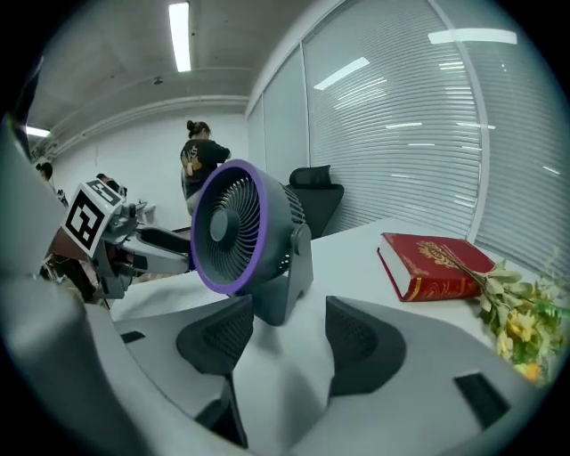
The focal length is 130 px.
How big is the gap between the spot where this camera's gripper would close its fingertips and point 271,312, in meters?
0.081

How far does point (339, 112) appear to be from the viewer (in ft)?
2.204

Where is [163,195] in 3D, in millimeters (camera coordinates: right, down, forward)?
(-2836, -872, 2392)

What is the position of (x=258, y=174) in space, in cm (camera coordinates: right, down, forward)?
(-2.5, -5.1, 11.0)

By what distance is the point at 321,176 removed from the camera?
2.773ft

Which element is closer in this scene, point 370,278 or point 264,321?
point 264,321

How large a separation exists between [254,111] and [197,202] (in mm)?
2959

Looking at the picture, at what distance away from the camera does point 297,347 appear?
0.123 meters

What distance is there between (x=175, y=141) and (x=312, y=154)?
324.8 cm

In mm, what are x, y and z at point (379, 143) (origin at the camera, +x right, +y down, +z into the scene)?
(479, -463, 539)

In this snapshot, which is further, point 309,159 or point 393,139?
point 309,159

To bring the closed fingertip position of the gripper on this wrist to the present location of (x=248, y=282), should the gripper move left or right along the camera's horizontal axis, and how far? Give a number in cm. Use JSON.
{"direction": "left", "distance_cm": 2.6}

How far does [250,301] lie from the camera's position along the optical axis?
3.71 inches

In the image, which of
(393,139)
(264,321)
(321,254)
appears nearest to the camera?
(264,321)

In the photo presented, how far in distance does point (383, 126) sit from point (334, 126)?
36.0cm

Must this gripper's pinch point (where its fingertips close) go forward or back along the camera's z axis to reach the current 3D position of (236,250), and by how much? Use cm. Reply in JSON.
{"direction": "forward", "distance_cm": 3.5}

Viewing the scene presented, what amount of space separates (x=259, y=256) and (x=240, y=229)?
0.053 metres

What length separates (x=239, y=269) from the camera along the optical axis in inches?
5.39

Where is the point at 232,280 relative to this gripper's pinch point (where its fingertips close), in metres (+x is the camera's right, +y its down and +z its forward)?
(-0.055, 0.001, 0.034)

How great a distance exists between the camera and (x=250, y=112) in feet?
7.092

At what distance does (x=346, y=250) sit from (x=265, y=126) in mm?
2208

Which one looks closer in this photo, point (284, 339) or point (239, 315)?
point (239, 315)

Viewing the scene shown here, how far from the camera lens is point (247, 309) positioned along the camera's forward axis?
3.44 inches

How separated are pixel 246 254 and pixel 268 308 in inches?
3.64

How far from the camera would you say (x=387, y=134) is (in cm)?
48.5

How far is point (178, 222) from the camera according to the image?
8.898ft

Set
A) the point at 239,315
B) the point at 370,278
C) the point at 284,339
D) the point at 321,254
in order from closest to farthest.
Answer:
the point at 239,315 < the point at 284,339 < the point at 370,278 < the point at 321,254
